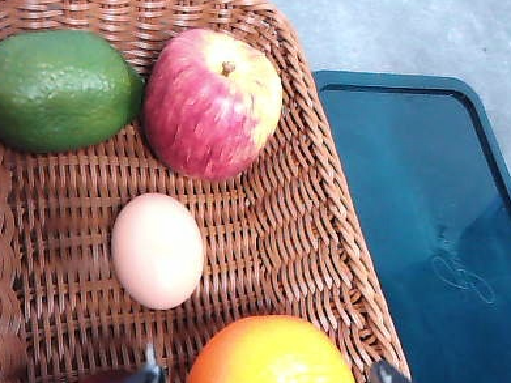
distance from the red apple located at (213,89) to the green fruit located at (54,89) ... 2.9 inches
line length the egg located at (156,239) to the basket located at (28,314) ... 2.7 inches
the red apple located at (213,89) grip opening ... 2.6 inches
